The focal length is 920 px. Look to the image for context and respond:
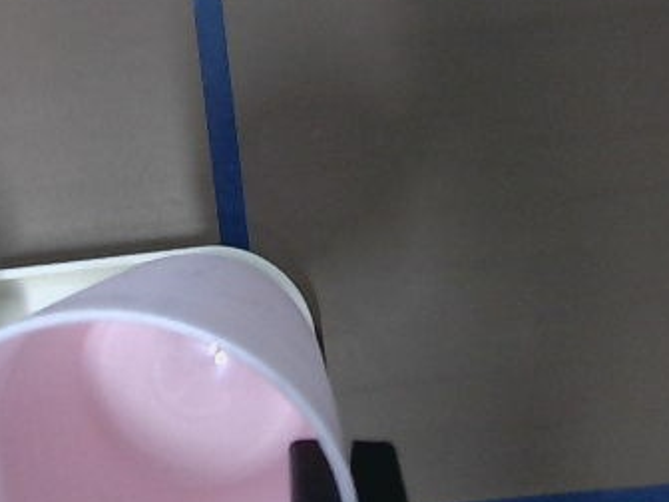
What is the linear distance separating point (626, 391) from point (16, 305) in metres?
0.215

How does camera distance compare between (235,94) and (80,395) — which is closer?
(80,395)

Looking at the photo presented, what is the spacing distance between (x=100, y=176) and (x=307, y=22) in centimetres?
8.9

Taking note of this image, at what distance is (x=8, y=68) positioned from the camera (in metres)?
0.310

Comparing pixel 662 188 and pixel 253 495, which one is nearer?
pixel 253 495

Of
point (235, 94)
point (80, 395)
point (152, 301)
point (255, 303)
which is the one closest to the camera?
point (152, 301)

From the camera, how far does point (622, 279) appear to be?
328 mm

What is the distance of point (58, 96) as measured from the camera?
0.312 meters

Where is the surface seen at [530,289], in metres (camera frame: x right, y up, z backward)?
(0.068, -0.013, -0.327)

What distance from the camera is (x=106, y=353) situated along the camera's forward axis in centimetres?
21.8

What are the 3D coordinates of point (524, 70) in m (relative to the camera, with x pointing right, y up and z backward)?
(0.065, 0.062, -0.315)

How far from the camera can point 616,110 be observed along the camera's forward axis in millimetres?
318

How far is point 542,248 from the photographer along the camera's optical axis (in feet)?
1.066

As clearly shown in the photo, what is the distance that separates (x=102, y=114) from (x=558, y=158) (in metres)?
0.158

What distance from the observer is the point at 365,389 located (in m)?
0.332

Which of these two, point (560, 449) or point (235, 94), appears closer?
point (235, 94)

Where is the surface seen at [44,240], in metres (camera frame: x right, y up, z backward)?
(-0.102, 0.004, -0.320)

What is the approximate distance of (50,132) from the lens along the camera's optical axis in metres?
0.314

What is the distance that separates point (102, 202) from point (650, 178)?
0.189 metres

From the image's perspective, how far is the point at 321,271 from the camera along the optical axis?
0.325 metres

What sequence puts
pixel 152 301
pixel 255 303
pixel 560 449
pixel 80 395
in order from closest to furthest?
1. pixel 152 301
2. pixel 255 303
3. pixel 80 395
4. pixel 560 449

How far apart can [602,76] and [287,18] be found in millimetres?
109

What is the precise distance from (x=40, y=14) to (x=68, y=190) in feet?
0.201
